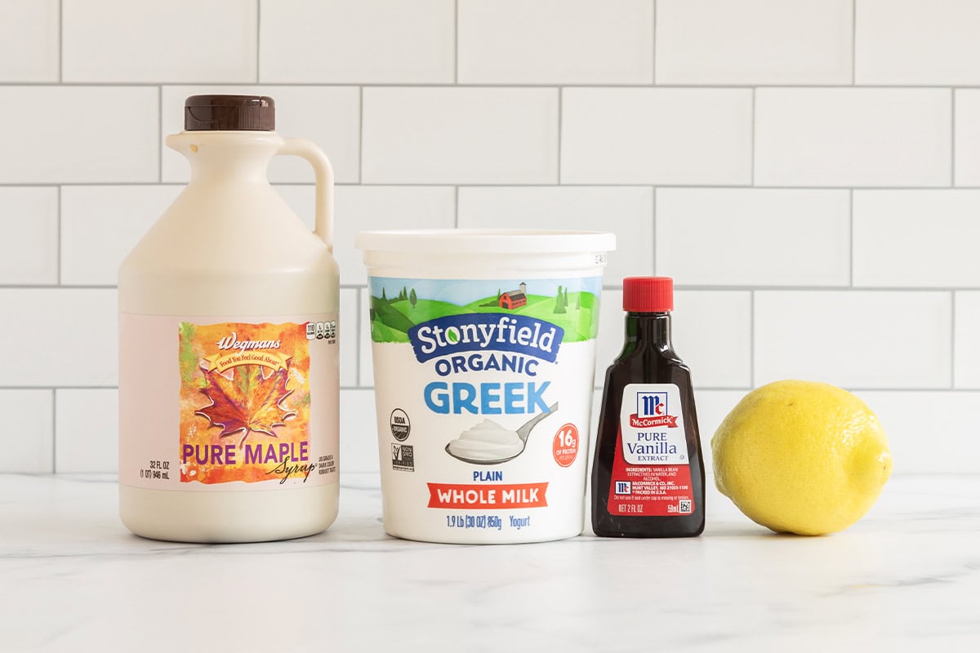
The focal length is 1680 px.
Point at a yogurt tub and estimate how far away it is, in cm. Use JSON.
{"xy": [484, 379], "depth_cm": 74.6}
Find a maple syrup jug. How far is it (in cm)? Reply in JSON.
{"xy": [232, 345], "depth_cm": 73.7}
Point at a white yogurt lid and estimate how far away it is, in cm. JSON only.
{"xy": [485, 241], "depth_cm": 73.3}
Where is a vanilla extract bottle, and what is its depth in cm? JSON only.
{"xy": [648, 428], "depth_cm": 76.7}
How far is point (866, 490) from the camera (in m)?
0.76
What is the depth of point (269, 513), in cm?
75.2
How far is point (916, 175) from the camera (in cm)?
95.5
